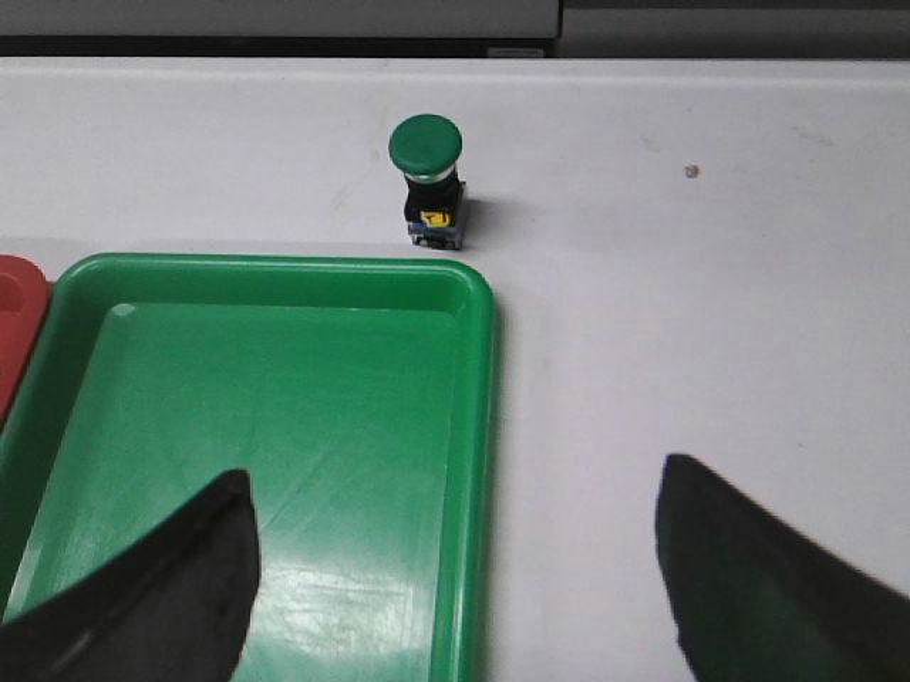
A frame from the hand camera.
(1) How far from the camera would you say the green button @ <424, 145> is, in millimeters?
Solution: 356
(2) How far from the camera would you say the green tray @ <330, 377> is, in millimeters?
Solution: 388
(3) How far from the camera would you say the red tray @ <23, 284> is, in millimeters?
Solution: 397
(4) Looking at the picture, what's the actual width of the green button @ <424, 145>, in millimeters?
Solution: 36
